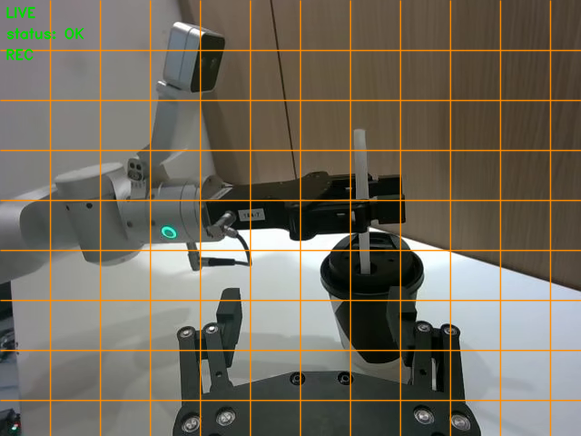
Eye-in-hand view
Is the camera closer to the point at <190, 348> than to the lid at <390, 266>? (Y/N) Y
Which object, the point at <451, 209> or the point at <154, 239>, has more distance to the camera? the point at <451, 209>
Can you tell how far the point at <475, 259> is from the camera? 18.8 inches
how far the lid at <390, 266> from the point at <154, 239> 7.8 inches
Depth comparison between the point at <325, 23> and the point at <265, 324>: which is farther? the point at <325, 23>
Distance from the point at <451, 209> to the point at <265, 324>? 11.3 inches
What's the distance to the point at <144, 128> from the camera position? 33.8 inches
